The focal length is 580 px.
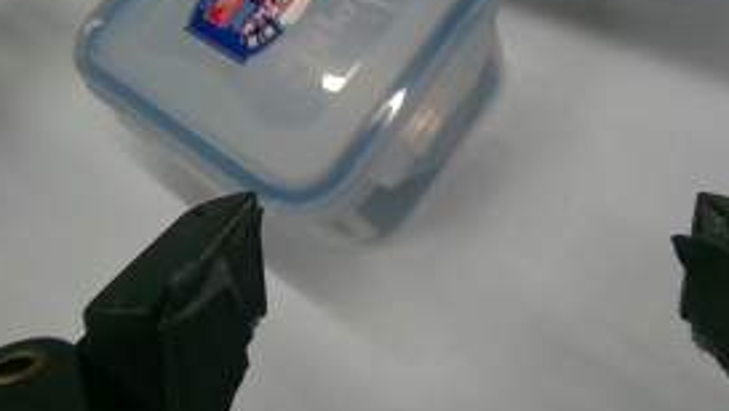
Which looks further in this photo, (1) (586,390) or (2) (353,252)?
(2) (353,252)

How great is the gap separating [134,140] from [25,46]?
105 mm

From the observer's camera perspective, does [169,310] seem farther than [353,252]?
No

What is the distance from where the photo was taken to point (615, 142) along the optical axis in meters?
0.17

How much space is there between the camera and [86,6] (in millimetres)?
296

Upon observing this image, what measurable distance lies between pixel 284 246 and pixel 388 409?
0.07m

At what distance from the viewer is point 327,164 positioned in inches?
5.66

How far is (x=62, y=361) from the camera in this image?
67mm

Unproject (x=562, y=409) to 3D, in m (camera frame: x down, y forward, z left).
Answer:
(0.053, 0.147, -0.051)

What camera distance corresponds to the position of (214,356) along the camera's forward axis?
0.255 feet

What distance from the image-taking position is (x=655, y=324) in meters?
0.14

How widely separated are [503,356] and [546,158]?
6.1cm

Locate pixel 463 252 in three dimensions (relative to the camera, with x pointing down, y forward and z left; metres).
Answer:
(0.014, 0.174, -0.030)

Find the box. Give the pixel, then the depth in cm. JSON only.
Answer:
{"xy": [292, 41], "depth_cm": 16.2}

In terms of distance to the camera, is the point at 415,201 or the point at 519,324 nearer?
the point at 519,324

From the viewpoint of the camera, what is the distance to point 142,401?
6.8cm

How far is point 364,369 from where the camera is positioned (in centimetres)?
17.2

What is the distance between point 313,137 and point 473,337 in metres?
0.07
